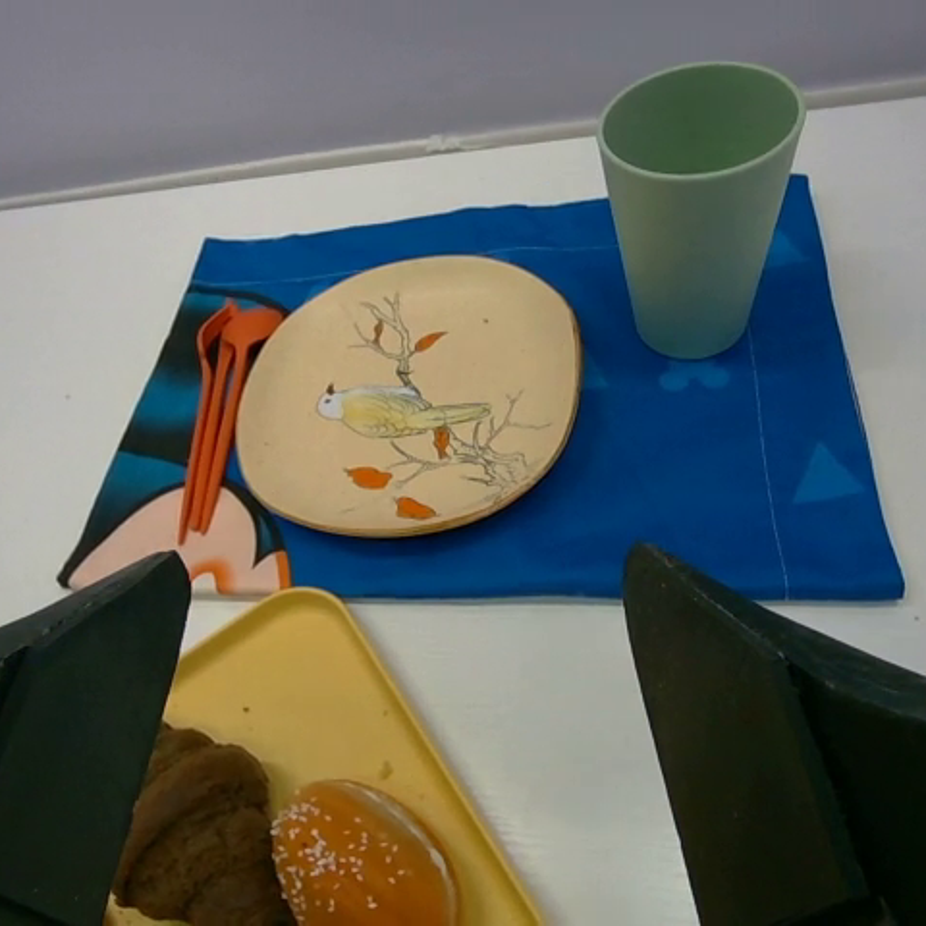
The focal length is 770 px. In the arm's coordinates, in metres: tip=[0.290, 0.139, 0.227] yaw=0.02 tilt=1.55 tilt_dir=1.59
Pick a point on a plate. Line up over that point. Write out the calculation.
Plate: pixel (411, 400)
Where the gripper would land: (549, 825)
Offset right in the image ~ -0.052 m
Offset up in the image ~ 0.226 m
Image right, in the arm's axes = (cos(yaw), sin(yaw)) = (cos(0.02), sin(0.02)) = (1.000, 0.020)
Image up, in the arm's axes = (-sin(yaw), cos(yaw)) = (-0.020, 1.000)
Move = offset right * image right + offset up * image up = -0.052 * (1.000, 0.020) + 0.226 * (-0.020, 1.000) = (-0.057, 0.225) m
Target = tip + move = (0.290, 0.139) + (-0.057, 0.225) = (0.233, 0.364) m
Distance to move = sqrt((-0.057)**2 + 0.225**2) = 0.232 m
Lined up to begin with (within 0.02 m)? 0.232 >= 0.02, so no
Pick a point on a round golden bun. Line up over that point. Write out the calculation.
Round golden bun: pixel (355, 857)
Where the gripper would land: (549, 825)
Offset right in the image ~ -0.064 m
Offset up in the image ~ -0.017 m
Image right, in the arm's axes = (cos(yaw), sin(yaw)) = (cos(0.02), sin(0.02)) = (1.000, 0.020)
Image up, in the arm's axes = (-sin(yaw), cos(yaw)) = (-0.020, 1.000)
Move = offset right * image right + offset up * image up = -0.064 * (1.000, 0.020) + (-0.017) * (-0.020, 1.000) = (-0.064, -0.018) m
Target = tip + move = (0.290, 0.139) + (-0.064, -0.018) = (0.226, 0.121) m
Distance to move = sqrt((-0.064)**2 + (-0.018)**2) = 0.066 m
Lined up to begin with (within 0.02 m)? 0.066 >= 0.02, so no
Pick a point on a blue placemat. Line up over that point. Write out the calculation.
Blue placemat: pixel (728, 462)
Where the gripper would land: (549, 825)
Offset right in the image ~ 0.105 m
Offset up in the image ~ 0.156 m
Image right, in the arm's axes = (cos(yaw), sin(yaw)) = (cos(0.02), sin(0.02)) = (1.000, 0.020)
Image up, in the arm's axes = (-sin(yaw), cos(yaw)) = (-0.020, 1.000)
Move = offset right * image right + offset up * image up = 0.105 * (1.000, 0.020) + 0.156 * (-0.020, 1.000) = (0.102, 0.158) m
Target = tip + move = (0.290, 0.139) + (0.102, 0.158) = (0.392, 0.297) m
Distance to move = sqrt(0.102**2 + 0.158**2) = 0.188 m
Lined up to begin with (within 0.02 m)? 0.188 >= 0.02, so no
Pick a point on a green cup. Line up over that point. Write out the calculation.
Green cup: pixel (699, 139)
Where the gripper would land: (549, 825)
Offset right in the image ~ 0.119 m
Offset up in the image ~ 0.280 m
Image right, in the arm's axes = (cos(yaw), sin(yaw)) = (cos(0.02), sin(0.02)) = (1.000, 0.020)
Image up, in the arm's axes = (-sin(yaw), cos(yaw)) = (-0.020, 1.000)
Move = offset right * image right + offset up * image up = 0.119 * (1.000, 0.020) + 0.280 * (-0.020, 1.000) = (0.113, 0.282) m
Target = tip + move = (0.290, 0.139) + (0.113, 0.282) = (0.403, 0.421) m
Distance to move = sqrt(0.113**2 + 0.282**2) = 0.304 m
Lined up to begin with (within 0.02 m)? 0.304 >= 0.02, so no
